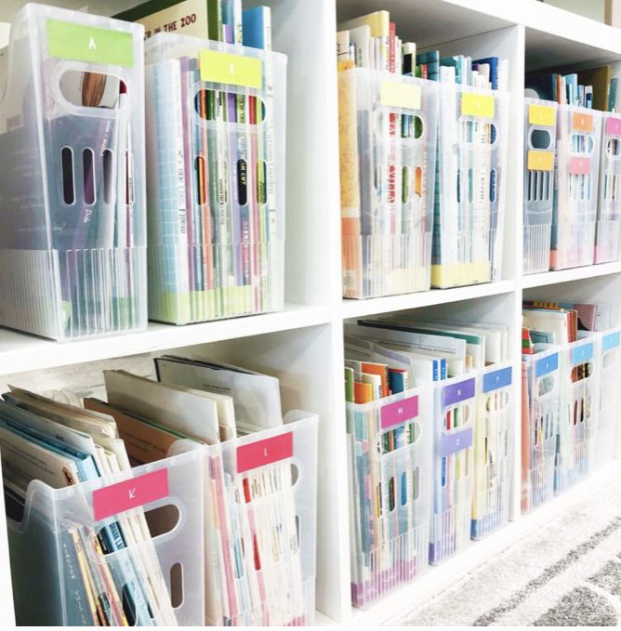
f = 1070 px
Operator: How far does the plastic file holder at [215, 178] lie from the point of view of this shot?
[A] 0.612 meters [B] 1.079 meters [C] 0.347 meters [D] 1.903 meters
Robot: [B]
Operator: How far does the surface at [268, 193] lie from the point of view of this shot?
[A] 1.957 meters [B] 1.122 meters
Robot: [B]
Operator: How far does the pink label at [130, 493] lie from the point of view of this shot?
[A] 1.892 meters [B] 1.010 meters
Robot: [B]
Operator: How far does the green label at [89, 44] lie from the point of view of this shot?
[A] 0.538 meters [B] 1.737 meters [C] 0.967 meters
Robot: [C]
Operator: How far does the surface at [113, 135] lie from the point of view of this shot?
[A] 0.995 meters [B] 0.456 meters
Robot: [A]
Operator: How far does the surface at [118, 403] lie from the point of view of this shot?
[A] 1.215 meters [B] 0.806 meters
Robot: [A]
